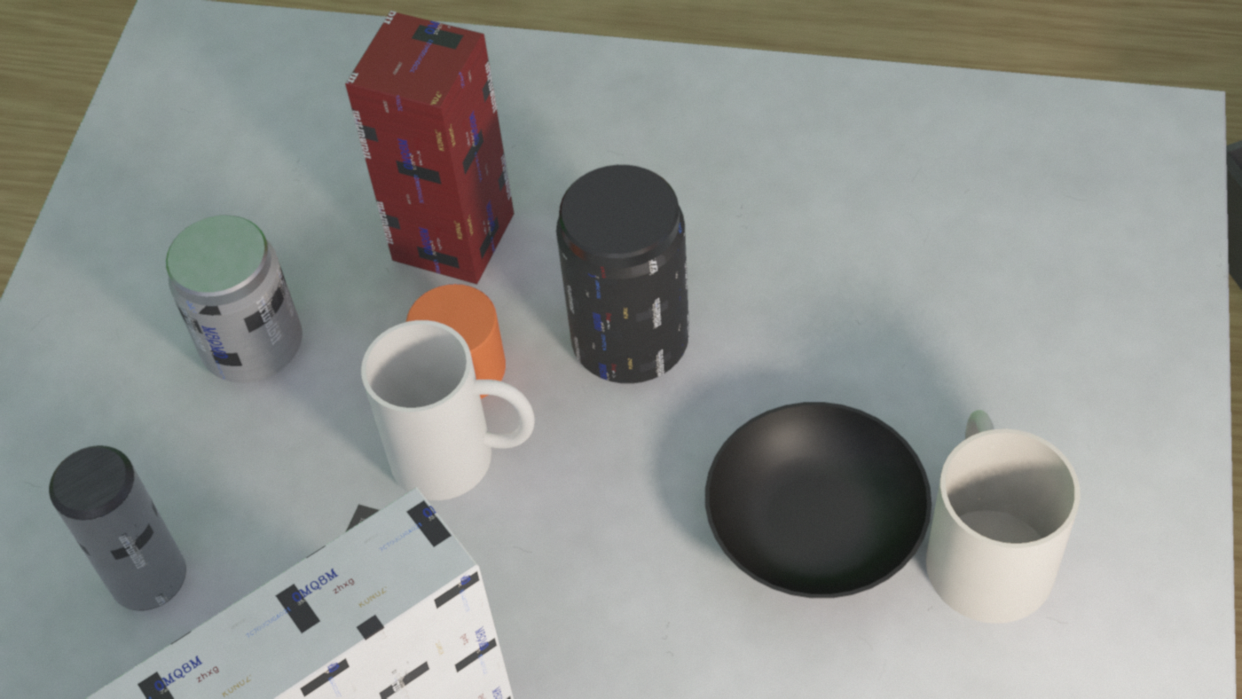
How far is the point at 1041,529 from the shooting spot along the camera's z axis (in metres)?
1.17

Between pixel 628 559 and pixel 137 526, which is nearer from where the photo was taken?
pixel 137 526

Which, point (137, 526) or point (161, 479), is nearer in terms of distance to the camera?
point (137, 526)

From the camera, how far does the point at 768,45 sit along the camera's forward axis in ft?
7.85

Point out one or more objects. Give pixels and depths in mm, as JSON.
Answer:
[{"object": "bowl", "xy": [818, 499], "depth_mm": 1205}, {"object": "can", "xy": [118, 527], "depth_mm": 1100}]

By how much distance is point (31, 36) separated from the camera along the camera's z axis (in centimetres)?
248.1

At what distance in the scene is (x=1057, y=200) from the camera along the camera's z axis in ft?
4.41

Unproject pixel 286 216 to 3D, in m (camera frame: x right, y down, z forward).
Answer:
(-0.260, -0.103, 1.378)

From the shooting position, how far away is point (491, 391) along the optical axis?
1159 millimetres

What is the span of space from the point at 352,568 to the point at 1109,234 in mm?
715

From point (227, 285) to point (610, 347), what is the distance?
0.27 meters

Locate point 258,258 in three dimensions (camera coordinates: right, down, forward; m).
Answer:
(-0.249, -0.062, 1.216)

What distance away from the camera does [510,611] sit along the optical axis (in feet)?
3.85

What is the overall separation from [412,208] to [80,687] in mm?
400

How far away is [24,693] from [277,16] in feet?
2.04

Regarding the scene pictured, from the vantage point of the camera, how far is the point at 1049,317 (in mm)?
1285

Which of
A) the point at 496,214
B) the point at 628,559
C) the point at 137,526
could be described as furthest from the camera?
the point at 496,214

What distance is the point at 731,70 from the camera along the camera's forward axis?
1439 mm
